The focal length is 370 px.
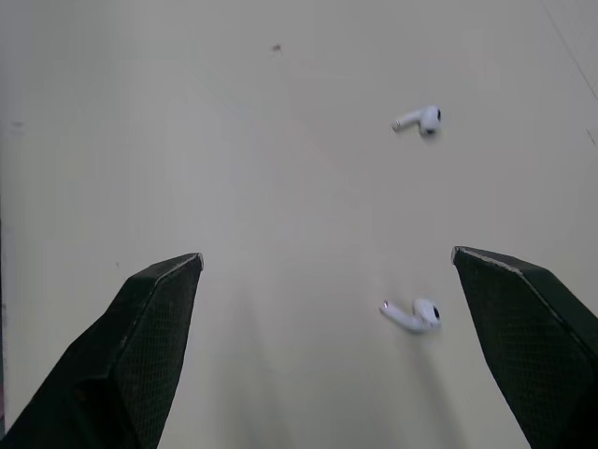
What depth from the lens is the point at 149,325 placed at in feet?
0.224

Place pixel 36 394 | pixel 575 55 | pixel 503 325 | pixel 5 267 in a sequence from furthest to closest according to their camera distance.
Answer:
pixel 575 55
pixel 5 267
pixel 503 325
pixel 36 394

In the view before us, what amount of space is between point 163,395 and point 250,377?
0.092m

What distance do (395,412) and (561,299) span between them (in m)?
0.122

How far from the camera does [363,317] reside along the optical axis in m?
0.186

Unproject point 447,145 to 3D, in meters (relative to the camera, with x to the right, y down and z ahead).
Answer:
(0.092, -0.051, 0.230)

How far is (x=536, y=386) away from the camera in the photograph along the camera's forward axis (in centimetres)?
6.9

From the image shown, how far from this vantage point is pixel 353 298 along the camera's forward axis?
0.617 feet

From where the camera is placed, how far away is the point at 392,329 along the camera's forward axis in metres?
0.185

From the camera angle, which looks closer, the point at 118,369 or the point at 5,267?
the point at 118,369

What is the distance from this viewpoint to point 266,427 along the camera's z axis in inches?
6.11

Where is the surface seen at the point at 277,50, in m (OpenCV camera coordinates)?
(-0.015, -0.115, 0.239)

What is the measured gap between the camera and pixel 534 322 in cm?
6.9

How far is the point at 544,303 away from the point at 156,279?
7.6cm

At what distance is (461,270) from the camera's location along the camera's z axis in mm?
100

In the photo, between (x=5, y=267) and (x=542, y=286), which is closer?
(x=542, y=286)

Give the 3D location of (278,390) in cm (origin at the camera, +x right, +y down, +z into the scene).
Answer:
(-1.0, 7.4, 16.3)

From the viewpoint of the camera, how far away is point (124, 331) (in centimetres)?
6.3

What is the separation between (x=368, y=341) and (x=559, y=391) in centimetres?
12.2

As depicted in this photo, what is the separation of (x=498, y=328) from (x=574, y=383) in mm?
21

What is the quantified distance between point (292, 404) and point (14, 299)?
0.463 ft

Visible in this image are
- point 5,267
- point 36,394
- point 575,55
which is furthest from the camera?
point 575,55
